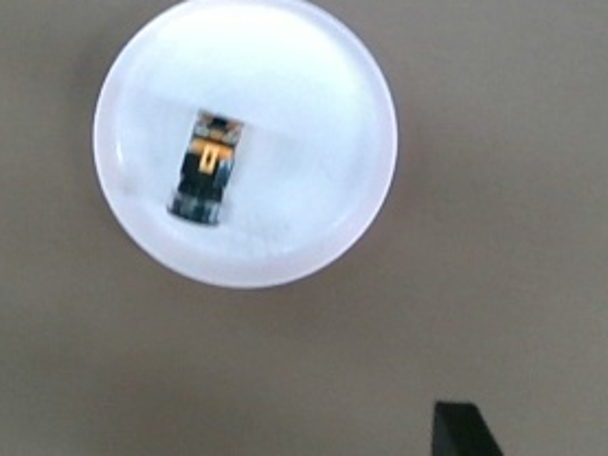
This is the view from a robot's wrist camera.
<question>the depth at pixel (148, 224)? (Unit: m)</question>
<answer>about 0.539 m</answer>
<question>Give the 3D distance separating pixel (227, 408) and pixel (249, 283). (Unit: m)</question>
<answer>about 0.098 m</answer>
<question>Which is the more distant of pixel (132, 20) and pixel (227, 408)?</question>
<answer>pixel (227, 408)</answer>
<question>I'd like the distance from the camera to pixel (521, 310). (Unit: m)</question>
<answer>about 0.571 m</answer>
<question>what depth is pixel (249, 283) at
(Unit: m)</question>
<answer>about 0.548 m</answer>
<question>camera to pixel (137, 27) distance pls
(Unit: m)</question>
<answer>about 0.509 m</answer>
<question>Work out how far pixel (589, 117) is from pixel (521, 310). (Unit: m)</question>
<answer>about 0.132 m</answer>
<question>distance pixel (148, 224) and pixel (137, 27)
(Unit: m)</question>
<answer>about 0.125 m</answer>
